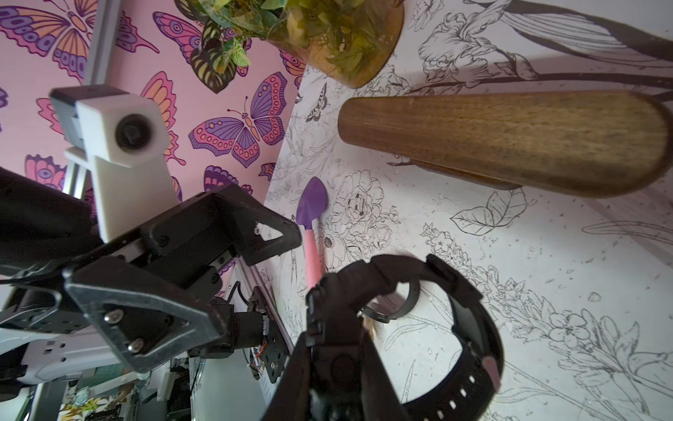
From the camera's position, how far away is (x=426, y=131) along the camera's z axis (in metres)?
0.197

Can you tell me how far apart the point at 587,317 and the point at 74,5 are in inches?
33.11

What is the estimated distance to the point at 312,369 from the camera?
2.98 inches

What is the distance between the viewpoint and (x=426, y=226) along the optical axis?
276 millimetres

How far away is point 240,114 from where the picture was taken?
655 millimetres

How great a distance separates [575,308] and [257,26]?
0.412m

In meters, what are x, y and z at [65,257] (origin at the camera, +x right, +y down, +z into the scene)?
(-0.197, 0.031, 0.175)

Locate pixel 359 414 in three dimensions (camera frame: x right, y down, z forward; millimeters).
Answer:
(6, 47, 62)

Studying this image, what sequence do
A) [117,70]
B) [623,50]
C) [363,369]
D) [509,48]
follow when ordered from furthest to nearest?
[117,70] → [509,48] → [623,50] → [363,369]

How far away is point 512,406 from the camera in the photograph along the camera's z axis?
0.633 ft

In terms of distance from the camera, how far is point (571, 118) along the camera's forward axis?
4.95 inches

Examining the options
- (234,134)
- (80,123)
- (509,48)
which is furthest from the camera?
(234,134)

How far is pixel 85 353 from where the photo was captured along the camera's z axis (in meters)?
0.354

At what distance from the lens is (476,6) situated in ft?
0.901

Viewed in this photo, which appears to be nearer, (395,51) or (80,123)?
(80,123)

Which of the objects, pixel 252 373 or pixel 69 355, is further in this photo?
pixel 252 373

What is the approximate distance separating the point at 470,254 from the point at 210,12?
0.405 m

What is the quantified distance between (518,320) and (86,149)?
31.0cm

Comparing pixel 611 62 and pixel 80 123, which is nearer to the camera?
pixel 80 123

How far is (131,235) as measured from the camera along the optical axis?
0.520 ft

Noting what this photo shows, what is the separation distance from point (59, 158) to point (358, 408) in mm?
748

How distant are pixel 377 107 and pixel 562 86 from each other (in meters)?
0.149

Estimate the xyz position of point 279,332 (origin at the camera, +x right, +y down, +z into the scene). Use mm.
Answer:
(-111, 218, 478)
